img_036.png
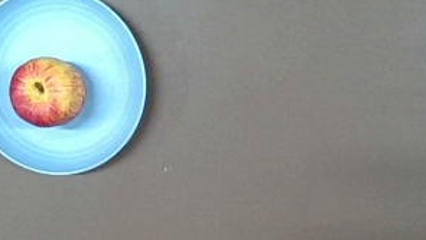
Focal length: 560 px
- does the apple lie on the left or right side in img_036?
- Left
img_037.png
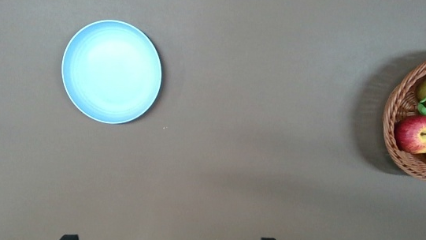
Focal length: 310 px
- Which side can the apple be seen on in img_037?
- Right
